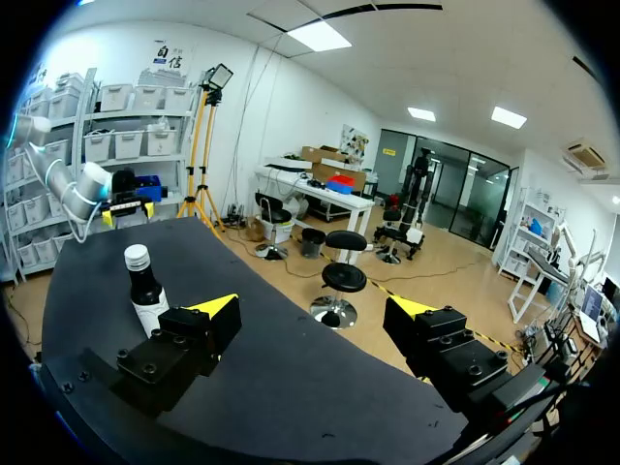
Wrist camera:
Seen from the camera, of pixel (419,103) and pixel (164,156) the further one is pixel (419,103).
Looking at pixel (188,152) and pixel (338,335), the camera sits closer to pixel (338,335).
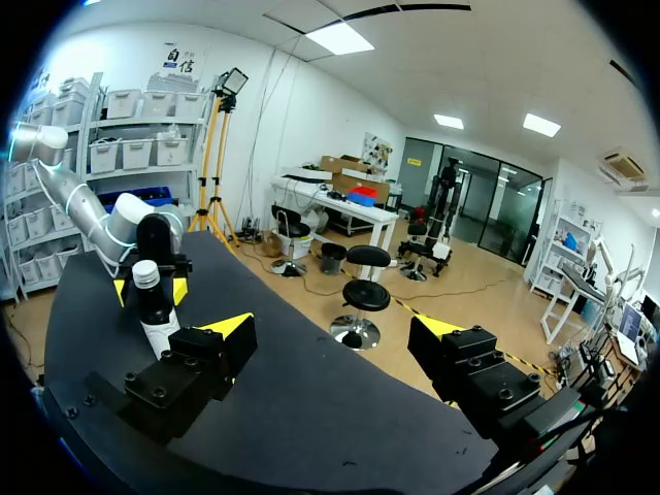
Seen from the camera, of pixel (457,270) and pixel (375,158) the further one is pixel (375,158).
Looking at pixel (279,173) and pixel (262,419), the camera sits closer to pixel (262,419).
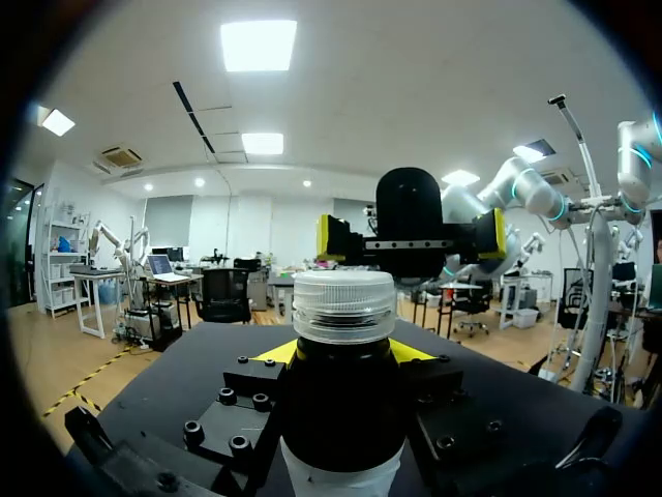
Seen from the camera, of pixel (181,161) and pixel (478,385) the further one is pixel (181,161).
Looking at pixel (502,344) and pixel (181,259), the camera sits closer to pixel (502,344).
